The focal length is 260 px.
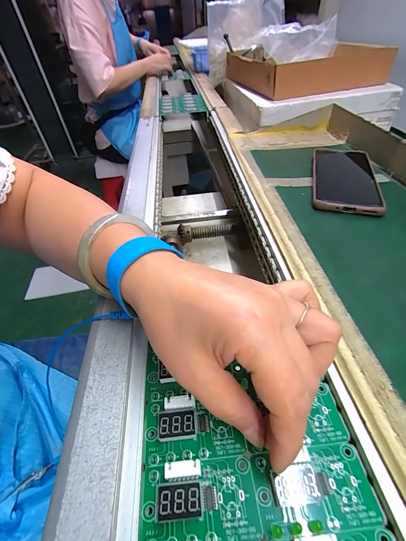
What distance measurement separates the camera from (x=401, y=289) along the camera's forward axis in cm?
22.4

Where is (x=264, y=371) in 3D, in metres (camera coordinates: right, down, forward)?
(0.027, 0.044, 0.116)

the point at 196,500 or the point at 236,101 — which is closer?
the point at 196,500

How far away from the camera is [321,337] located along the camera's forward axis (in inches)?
5.77

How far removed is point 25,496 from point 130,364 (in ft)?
0.70

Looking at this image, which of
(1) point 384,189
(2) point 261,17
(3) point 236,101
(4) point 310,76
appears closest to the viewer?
(1) point 384,189

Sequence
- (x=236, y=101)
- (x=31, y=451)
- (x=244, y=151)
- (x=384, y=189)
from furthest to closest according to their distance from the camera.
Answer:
1. (x=236, y=101)
2. (x=244, y=151)
3. (x=384, y=189)
4. (x=31, y=451)

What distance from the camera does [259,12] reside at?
84.4 cm

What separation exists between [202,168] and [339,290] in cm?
101.8

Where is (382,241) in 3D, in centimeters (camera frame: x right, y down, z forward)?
(18.2, -2.9, 27.3)

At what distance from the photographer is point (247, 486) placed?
145 millimetres

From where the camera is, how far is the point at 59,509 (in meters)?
0.13

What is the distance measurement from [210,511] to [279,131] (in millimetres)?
570

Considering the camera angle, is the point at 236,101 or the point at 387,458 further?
the point at 236,101

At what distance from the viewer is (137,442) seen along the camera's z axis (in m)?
0.16

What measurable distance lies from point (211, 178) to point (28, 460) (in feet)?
3.55

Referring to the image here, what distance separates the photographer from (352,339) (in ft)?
0.62

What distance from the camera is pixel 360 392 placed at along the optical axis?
167 mm

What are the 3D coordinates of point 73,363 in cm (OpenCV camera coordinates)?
(-18.4, 13.2, 36.5)

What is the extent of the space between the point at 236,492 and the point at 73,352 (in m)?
0.32

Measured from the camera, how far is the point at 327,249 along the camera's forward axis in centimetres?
26.5

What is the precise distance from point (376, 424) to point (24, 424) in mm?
331
